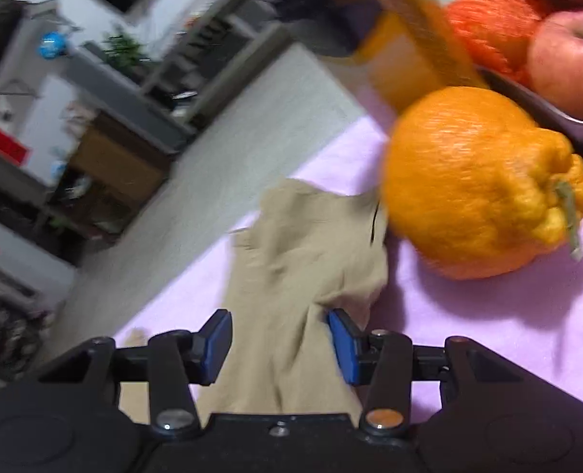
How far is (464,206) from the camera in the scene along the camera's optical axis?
0.447ft

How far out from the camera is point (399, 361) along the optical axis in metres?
0.079

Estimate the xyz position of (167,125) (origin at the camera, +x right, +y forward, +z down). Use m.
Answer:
(-0.770, 2.054, -0.691)

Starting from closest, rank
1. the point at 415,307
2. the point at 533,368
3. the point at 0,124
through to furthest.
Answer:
the point at 533,368 < the point at 415,307 < the point at 0,124

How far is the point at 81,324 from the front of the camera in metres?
2.217

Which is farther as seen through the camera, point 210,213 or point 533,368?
point 210,213

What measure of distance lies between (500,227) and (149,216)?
2.190m

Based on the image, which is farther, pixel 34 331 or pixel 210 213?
pixel 34 331

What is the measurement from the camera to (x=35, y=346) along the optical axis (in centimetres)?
306.8

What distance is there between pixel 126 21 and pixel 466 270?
228.8 cm

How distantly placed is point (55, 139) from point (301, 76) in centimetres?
184.2

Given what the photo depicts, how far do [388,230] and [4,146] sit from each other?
2963 mm

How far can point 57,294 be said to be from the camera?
10.150 ft

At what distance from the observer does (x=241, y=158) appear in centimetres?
149.6

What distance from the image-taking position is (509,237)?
128mm

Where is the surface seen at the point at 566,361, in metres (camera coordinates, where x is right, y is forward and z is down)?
(0.133, 0.126, 0.061)

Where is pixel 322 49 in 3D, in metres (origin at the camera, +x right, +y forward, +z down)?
(0.020, 0.201, -0.117)

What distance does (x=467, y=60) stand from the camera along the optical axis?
7.42 inches

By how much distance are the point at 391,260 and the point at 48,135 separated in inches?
105.36

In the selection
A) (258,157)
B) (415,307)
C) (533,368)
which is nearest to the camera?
(533,368)

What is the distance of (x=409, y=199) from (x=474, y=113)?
5.1cm

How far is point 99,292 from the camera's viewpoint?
219.3cm

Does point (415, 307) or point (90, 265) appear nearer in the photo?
point (415, 307)
